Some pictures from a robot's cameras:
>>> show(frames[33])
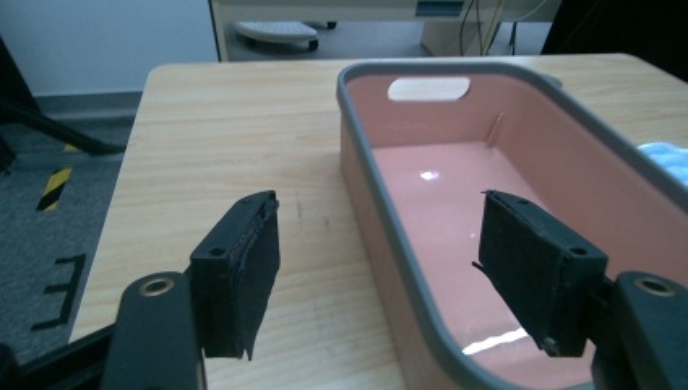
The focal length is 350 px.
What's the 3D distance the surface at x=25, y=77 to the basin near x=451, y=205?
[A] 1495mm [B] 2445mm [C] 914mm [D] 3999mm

A

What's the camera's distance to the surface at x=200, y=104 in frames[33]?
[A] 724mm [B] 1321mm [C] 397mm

C

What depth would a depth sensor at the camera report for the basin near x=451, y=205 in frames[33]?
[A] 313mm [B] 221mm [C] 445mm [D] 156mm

A

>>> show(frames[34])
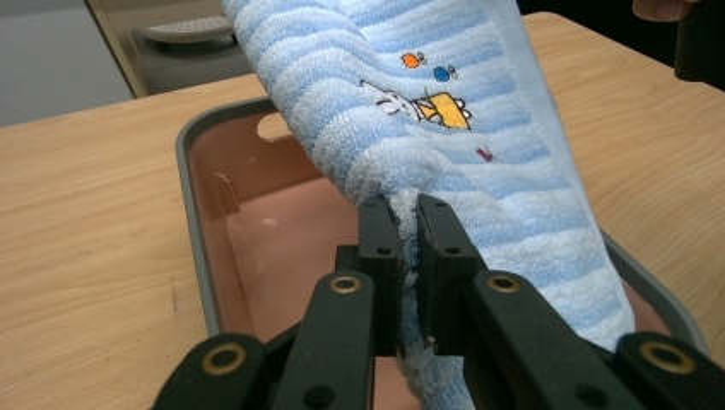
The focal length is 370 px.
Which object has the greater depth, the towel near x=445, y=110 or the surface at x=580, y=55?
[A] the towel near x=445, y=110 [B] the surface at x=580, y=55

B

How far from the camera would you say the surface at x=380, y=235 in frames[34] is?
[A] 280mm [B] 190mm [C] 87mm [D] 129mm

C

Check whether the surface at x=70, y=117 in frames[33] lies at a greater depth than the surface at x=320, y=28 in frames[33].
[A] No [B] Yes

A

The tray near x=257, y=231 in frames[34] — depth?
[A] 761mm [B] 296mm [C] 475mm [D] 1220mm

B

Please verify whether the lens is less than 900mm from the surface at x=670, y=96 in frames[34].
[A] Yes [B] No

A

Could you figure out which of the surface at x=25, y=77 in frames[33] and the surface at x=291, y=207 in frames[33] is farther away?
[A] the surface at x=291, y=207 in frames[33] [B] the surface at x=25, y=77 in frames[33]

B

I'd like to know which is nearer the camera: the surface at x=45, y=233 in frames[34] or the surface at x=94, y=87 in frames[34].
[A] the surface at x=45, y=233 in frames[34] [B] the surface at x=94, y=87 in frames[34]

A

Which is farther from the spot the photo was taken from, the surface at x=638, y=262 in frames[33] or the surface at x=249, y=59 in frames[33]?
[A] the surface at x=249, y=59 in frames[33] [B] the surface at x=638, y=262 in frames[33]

A

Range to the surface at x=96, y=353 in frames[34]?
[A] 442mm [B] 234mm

B

